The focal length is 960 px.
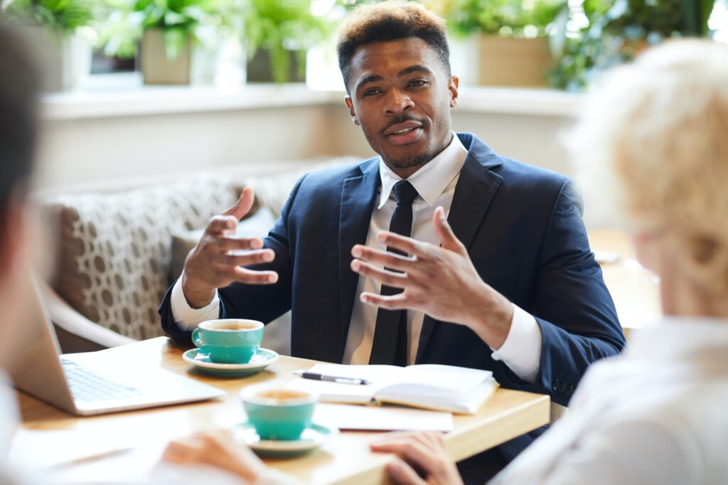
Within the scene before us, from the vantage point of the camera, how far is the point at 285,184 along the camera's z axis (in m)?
3.49

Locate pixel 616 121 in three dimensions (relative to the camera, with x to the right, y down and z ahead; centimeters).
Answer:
(27, -13, 104)

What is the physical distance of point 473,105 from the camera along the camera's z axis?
397 cm

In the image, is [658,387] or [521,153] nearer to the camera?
[658,387]

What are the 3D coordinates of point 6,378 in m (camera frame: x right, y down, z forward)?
(-0.53, 0.20, 1.42)

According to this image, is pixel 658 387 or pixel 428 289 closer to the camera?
pixel 658 387

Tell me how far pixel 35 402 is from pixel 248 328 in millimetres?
376

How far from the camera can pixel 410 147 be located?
82.0 inches

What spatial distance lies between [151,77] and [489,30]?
1.44 metres

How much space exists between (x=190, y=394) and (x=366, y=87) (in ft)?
3.09

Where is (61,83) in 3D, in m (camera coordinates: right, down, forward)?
(-1.04, -0.55, 3.31)

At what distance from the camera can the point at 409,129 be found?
2.10m

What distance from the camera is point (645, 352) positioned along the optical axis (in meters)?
1.04

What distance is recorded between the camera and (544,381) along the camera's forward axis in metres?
1.70

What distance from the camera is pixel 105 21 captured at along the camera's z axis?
3525mm

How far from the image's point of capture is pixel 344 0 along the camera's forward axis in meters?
4.15

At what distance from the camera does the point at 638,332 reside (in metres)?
1.09

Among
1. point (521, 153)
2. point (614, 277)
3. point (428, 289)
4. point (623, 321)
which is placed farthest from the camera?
point (521, 153)

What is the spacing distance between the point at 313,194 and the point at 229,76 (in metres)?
2.00

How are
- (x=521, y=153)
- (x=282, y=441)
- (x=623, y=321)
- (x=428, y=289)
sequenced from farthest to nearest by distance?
(x=521, y=153) → (x=623, y=321) → (x=428, y=289) → (x=282, y=441)

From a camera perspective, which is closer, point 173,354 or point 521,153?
point 173,354

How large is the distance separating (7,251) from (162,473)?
0.36 meters

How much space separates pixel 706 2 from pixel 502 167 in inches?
70.2
